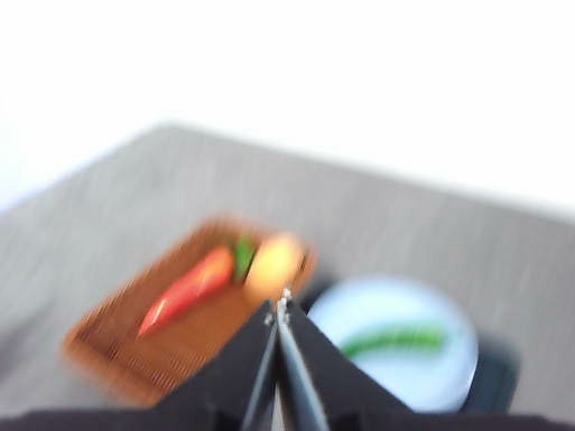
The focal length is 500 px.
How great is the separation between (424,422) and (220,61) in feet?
3.312

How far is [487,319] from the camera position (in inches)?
25.06

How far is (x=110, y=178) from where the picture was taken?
3.179 ft

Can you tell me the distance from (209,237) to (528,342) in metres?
0.430

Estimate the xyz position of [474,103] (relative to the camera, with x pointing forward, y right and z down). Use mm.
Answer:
(791, 290, -174)

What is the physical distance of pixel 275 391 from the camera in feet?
0.383

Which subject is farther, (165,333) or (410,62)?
(410,62)

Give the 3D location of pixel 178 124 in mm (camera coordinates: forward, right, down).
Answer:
(1128, -244, -204)

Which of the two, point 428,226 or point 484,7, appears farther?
point 428,226

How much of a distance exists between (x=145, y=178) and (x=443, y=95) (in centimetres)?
55.3

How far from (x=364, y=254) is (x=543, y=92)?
13.52 inches

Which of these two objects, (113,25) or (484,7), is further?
(113,25)

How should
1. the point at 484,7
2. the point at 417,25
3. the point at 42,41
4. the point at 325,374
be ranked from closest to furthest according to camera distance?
the point at 325,374, the point at 484,7, the point at 417,25, the point at 42,41

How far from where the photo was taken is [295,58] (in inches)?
35.83

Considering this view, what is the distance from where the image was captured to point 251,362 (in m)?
0.094

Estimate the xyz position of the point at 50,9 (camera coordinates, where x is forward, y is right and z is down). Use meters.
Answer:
(0.897, -0.421, -0.368)

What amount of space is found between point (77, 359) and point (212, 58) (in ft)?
2.164

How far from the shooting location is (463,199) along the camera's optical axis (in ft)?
2.753

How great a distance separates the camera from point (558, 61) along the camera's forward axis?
0.700 metres

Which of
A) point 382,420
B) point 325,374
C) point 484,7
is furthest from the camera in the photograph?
point 484,7

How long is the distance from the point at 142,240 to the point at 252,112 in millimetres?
371

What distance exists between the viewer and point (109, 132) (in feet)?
3.456

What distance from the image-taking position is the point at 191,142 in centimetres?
105.7
